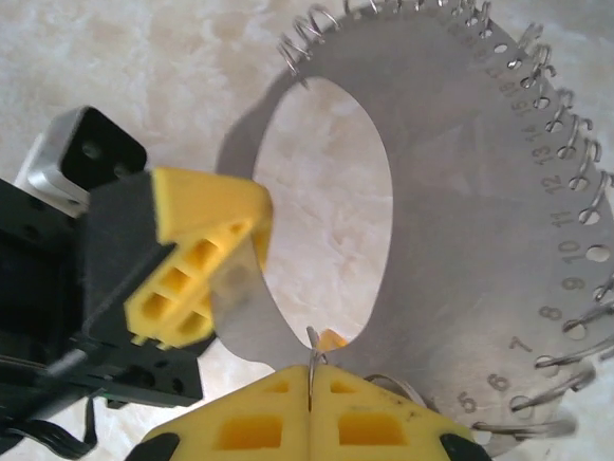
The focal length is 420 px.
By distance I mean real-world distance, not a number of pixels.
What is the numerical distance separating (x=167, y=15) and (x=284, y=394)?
478mm

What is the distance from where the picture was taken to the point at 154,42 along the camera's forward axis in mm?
445

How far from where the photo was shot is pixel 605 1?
1.161 feet

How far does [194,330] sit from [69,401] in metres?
0.055

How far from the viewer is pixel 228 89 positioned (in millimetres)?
417

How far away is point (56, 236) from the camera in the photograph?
15.5 centimetres

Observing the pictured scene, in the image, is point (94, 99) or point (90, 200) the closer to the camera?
point (90, 200)

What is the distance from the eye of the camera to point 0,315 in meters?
0.132

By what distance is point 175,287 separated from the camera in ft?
0.450

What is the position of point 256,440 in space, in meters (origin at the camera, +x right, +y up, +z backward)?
(-0.009, -0.036, -0.072)

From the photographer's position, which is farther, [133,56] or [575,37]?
[133,56]

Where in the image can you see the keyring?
[479,183]

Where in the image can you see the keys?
[312, 343]

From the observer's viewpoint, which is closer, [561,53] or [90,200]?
[90,200]

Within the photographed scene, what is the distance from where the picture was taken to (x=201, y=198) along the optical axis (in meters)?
0.137

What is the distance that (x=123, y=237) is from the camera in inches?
5.28

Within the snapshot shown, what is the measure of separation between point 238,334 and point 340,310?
0.234 m

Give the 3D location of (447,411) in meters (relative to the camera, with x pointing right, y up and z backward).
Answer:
(0.032, -0.042, -0.095)

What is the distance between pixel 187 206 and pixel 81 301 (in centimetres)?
4.9
